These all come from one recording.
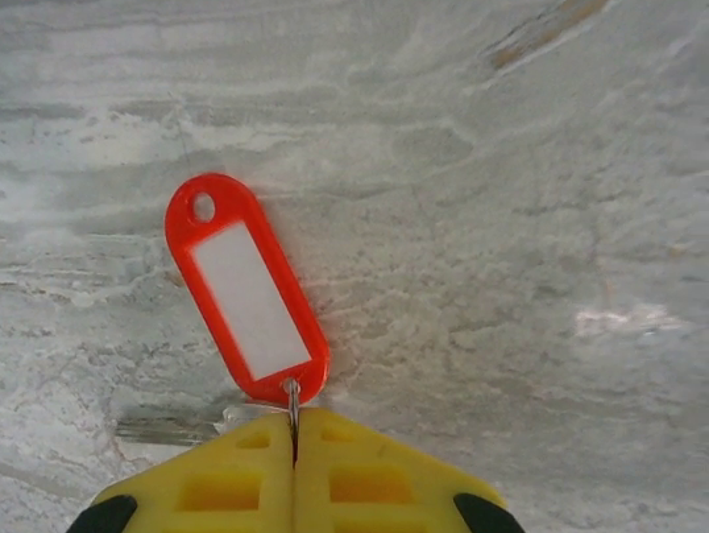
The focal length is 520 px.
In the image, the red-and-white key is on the left.
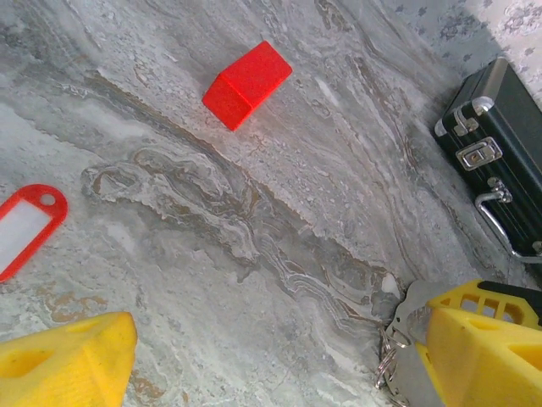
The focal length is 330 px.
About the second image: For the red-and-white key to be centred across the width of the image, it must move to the right.
